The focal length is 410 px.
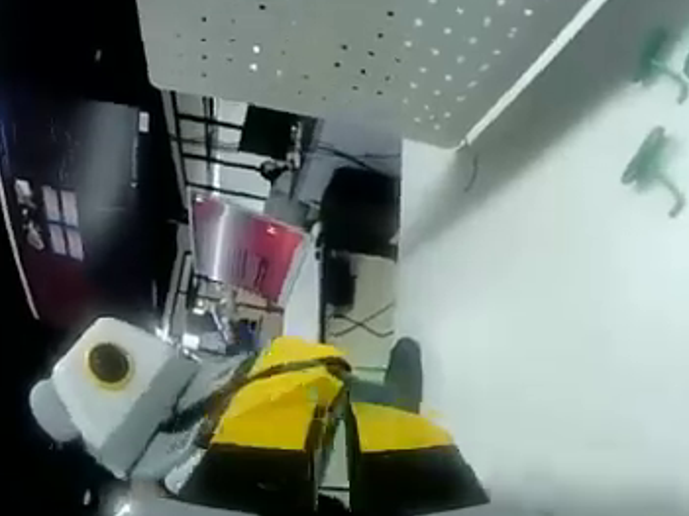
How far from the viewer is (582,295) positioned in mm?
261

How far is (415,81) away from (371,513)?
381 millimetres

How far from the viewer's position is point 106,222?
2.228 feet

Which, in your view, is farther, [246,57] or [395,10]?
[246,57]

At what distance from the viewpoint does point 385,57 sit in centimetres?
34.6

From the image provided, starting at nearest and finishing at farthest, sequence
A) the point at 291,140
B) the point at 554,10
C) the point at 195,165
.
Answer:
the point at 554,10 < the point at 291,140 < the point at 195,165

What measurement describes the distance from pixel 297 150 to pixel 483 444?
2869 millimetres

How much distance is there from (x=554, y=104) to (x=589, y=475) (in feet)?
0.962

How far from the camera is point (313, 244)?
0.745 meters

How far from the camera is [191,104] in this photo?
5.090m

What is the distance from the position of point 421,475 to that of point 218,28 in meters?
0.370

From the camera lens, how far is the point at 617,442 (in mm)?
198

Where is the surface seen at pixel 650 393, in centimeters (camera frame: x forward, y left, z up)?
(18.4, -17.7, -8.5)

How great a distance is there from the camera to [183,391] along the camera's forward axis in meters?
0.214

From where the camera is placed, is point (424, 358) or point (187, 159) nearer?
point (424, 358)

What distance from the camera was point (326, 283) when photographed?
0.687 metres

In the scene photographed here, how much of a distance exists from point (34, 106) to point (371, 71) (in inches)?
22.53

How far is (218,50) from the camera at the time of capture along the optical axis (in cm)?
34.7

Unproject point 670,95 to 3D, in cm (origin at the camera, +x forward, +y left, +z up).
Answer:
(18.6, -20.8, 9.4)

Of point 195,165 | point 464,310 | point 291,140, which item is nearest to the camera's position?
point 464,310

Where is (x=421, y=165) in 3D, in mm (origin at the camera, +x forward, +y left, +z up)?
(603, -115, 136)

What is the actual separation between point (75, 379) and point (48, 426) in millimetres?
43

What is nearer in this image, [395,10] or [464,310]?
[395,10]
